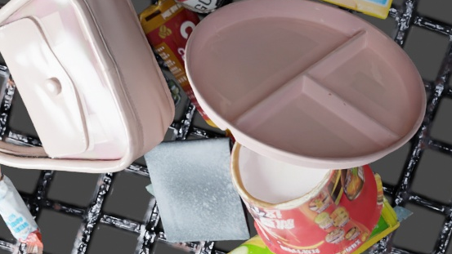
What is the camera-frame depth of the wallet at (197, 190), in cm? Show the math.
Edges: (144, 155), (249, 237)
True size across the line of sight ≈ 14.0 cm
Size in pixels = √((249 − 144)² + (237 − 155)²) = 133 px
Focal length ≈ 750 px
Distance = focal length × true size ÷ size in pixels = 750 × 14.0 ÷ 133 = 78.9 cm
